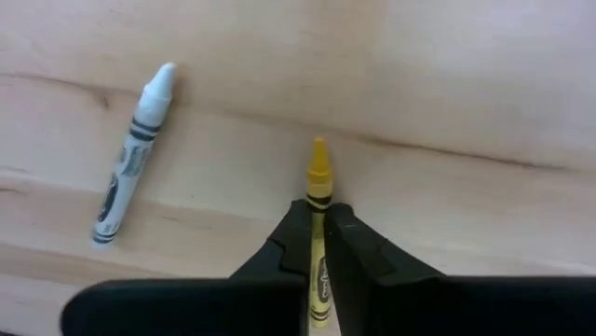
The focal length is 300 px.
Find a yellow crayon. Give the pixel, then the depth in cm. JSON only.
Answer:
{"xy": [319, 176], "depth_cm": 9.9}

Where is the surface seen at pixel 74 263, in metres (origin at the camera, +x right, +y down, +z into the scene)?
(-0.108, 0.048, 0.146)

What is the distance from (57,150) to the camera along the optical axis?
111 millimetres

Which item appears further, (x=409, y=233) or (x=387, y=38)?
(x=409, y=233)

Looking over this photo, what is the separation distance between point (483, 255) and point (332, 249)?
6.2 cm

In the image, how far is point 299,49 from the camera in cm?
8.2

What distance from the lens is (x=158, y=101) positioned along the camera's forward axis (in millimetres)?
90

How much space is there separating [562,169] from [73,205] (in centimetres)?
17.7

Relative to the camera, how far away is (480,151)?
8.9 cm

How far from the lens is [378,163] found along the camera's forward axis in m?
0.096

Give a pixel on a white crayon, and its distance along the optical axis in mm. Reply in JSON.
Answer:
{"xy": [135, 154], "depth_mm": 100}

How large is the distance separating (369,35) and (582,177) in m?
0.077

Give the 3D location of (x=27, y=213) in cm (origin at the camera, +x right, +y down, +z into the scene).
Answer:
(-11.9, 2.1, 13.2)

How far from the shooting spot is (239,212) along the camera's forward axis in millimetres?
115

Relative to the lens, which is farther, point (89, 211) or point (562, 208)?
point (89, 211)

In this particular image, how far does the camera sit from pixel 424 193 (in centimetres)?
9.9

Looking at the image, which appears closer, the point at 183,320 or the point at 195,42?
the point at 183,320

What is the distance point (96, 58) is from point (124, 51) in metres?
0.010

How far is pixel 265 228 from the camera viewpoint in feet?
0.383
